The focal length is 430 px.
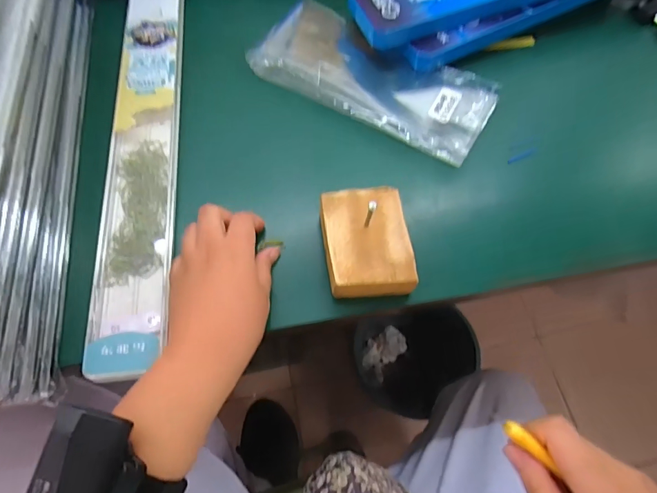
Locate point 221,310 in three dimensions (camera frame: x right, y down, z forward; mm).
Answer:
(-74, 44, 294)

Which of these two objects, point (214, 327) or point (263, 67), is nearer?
point (214, 327)

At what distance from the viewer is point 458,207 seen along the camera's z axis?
0.405m

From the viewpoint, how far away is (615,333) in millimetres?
1144

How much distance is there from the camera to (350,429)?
92.4 centimetres

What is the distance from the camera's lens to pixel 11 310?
279 millimetres

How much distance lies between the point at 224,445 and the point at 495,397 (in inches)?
13.94

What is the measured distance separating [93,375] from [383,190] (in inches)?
10.53

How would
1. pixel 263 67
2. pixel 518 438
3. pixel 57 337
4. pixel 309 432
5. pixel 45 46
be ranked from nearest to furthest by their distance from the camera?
pixel 518 438 → pixel 57 337 → pixel 45 46 → pixel 263 67 → pixel 309 432

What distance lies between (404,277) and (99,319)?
0.242 metres

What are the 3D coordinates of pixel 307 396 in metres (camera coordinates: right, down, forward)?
(-0.048, 0.339, 0.969)

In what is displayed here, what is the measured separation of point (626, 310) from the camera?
1102mm

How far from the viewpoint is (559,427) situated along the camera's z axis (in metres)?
0.268

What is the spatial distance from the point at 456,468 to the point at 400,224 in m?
0.273

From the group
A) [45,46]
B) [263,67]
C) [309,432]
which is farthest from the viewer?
[309,432]

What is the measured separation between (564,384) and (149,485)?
4.297 ft

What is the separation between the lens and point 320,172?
44.9cm

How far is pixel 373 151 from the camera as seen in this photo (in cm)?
45.2

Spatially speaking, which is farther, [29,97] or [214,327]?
[29,97]

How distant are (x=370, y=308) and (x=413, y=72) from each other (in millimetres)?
270

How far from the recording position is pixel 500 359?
1.072m

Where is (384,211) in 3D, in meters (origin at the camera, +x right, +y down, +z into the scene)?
(0.047, -0.029, 0.359)

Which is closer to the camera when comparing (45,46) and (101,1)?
(45,46)
